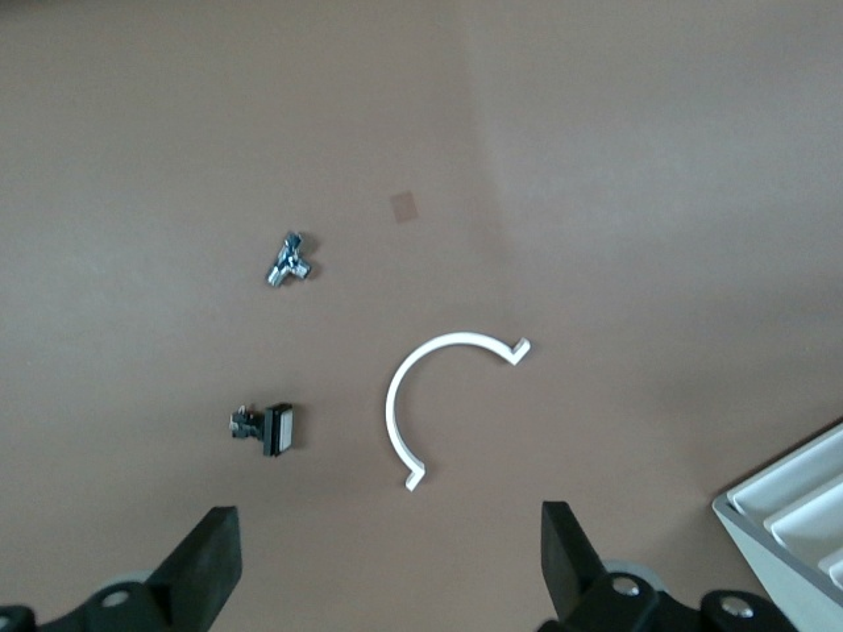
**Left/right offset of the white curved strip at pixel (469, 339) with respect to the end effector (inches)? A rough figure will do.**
That's 2 inches right.

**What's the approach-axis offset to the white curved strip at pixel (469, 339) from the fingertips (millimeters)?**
Looks like 368 millimeters.

